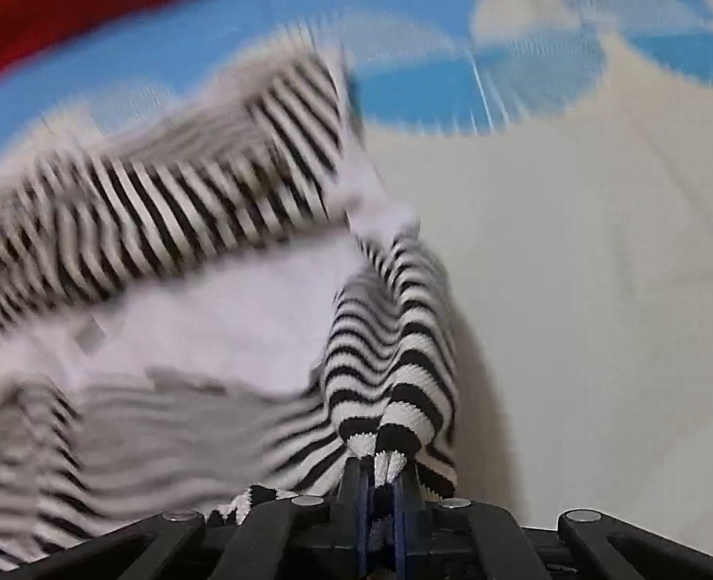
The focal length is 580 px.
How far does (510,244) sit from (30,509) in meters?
0.329

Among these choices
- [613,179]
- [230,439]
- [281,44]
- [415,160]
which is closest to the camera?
[230,439]

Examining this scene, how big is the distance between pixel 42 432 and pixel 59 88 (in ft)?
2.113

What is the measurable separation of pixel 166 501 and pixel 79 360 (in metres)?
0.143

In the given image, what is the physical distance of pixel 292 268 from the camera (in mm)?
381

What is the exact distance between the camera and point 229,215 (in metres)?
0.390

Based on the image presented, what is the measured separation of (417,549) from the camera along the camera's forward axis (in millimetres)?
85

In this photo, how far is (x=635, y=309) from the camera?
0.995 ft

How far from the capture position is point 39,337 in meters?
0.396

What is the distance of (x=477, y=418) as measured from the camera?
0.283 m

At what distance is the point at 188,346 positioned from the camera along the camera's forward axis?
350 mm

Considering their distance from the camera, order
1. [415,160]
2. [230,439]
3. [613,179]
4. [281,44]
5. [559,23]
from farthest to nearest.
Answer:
[281,44] > [559,23] > [415,160] > [613,179] > [230,439]

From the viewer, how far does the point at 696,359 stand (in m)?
0.273

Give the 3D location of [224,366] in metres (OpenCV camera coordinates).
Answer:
(-0.077, 0.043, 0.333)

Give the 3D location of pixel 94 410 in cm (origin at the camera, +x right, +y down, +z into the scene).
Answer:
(-15.9, 7.0, 32.5)

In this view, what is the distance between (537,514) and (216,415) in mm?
174

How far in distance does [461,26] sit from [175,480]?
0.529 m

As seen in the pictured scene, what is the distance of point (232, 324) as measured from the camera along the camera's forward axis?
356mm

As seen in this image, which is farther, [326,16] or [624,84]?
[326,16]

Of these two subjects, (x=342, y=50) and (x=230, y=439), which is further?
(x=342, y=50)

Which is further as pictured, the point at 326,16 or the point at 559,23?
the point at 326,16

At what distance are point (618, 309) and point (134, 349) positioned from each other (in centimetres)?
29.5

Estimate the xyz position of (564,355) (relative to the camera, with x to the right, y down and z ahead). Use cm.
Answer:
(10.9, 3.3, 29.5)
